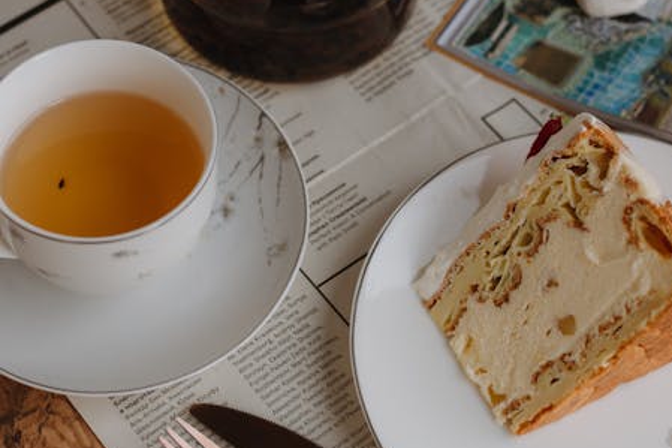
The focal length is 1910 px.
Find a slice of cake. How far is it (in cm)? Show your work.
Position in the image: (572, 282)
Opposite edges: (461, 366), (671, 204)
Apparent size = sqrt((671 - 461)^2 + (366 - 204)^2) = 265 px
Actual size ≈ 10.8 cm
Distance from the camera = focal length * actual size / apparent size = 1910 * 10.8 / 265 = 77.8 cm
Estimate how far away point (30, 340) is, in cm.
78.6
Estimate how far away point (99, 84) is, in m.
0.805
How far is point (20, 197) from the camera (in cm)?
78.2
